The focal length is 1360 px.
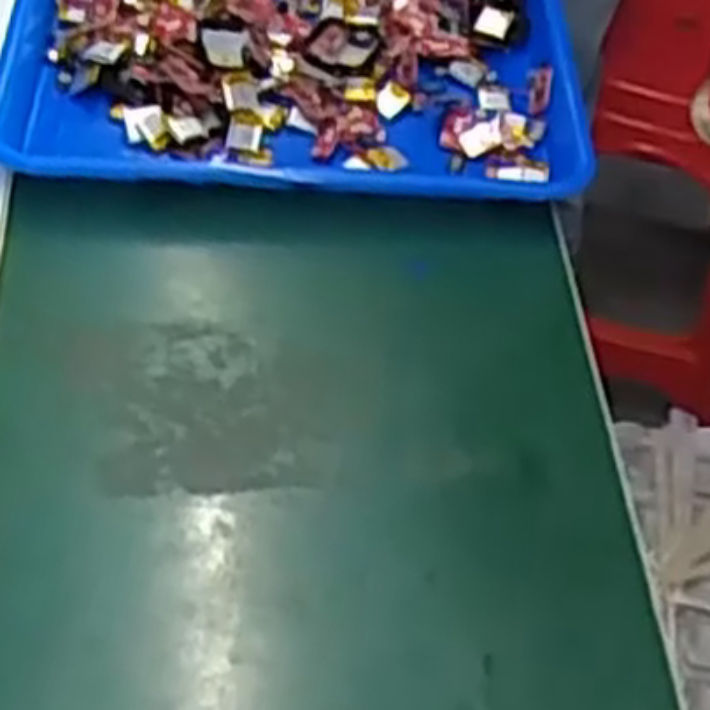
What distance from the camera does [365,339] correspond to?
2.251 ft

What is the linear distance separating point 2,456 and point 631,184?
121.4cm

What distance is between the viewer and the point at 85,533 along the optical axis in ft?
1.975

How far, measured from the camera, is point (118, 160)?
0.717 meters

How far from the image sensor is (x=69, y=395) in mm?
642

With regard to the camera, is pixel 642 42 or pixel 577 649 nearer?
pixel 577 649

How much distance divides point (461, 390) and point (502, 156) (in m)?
0.158

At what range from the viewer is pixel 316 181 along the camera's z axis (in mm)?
719

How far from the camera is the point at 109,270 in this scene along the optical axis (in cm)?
70.4

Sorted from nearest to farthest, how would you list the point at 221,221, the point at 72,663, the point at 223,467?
the point at 72,663 → the point at 223,467 → the point at 221,221

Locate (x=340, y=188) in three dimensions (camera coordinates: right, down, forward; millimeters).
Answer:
(-7, -89, 720)

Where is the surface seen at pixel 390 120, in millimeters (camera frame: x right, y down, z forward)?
(20, -134, 767)

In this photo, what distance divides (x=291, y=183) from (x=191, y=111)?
72mm

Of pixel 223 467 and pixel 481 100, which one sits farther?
pixel 481 100

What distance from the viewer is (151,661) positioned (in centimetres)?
56.7

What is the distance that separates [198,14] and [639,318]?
117.1cm

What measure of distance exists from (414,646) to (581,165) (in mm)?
276

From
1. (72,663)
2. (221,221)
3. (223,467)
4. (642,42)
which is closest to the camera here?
(72,663)

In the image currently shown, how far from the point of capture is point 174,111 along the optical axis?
74.1 cm

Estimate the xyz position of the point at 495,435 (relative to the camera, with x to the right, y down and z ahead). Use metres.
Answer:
(0.066, 0.038, 0.654)

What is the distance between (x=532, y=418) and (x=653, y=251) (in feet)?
3.833

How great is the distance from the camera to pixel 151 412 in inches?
25.16

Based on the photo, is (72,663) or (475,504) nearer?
(72,663)
